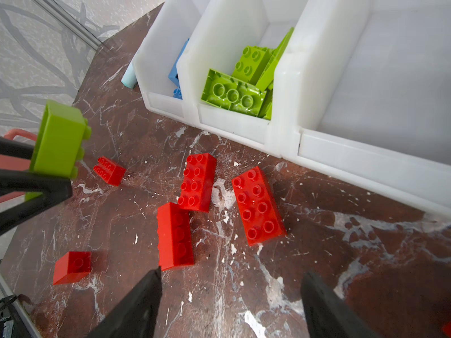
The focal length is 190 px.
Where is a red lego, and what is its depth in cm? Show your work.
Pixel: (262, 221)
Edges: (239, 210), (274, 199)
Size in the image = √((274 − 239)² + (210 − 199)²) = 37 px
Actual size ≈ 3.3 cm
Depth = focal length × actual size ÷ size in the image = 190 × 3.3 ÷ 37 = 16.9 cm
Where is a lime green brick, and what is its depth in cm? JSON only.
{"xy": [251, 65], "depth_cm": 21.4}
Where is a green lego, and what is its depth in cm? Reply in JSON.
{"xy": [230, 94], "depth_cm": 20.2}
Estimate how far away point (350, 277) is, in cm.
14.0
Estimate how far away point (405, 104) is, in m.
0.15
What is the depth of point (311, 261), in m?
0.15
